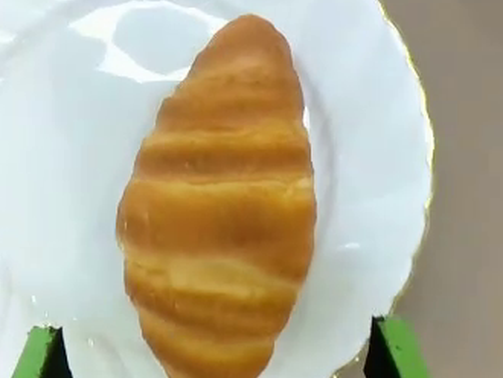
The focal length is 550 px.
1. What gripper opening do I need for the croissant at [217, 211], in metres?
I'd put it at 0.066 m.
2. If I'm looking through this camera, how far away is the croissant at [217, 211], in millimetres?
About 168 mm from the camera.
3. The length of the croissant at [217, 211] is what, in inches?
5.0 in end to end.
